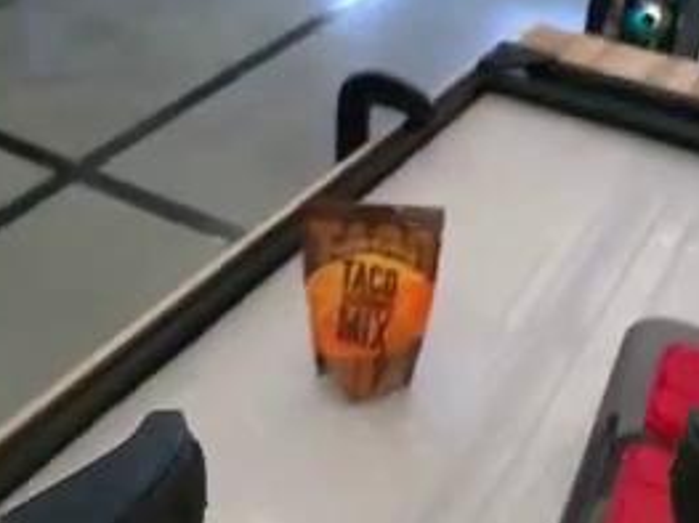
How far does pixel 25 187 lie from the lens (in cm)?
242.4

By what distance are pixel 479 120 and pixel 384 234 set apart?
38.3 cm

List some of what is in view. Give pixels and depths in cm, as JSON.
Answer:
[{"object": "standing packet", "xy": [370, 301], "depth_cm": 51.3}]

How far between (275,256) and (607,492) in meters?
0.334

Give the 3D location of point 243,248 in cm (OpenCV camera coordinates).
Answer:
(-8.0, -0.9, 65.3)

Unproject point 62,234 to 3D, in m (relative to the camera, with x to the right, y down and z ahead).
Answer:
(-0.737, -0.066, 2.225)

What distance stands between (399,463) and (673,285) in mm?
274

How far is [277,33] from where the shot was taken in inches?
129.04

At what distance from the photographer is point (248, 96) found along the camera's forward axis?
285.6 centimetres

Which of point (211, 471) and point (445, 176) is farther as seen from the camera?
point (445, 176)

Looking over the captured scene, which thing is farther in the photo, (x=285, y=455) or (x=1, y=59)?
(x=1, y=59)

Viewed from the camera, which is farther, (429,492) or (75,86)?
(75,86)

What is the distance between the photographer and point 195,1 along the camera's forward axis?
11.550 ft

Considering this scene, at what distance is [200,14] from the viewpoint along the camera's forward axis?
3419 mm

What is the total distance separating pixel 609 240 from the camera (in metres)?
0.687

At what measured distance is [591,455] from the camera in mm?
405

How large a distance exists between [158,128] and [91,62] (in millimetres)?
560

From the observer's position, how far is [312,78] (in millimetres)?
2964
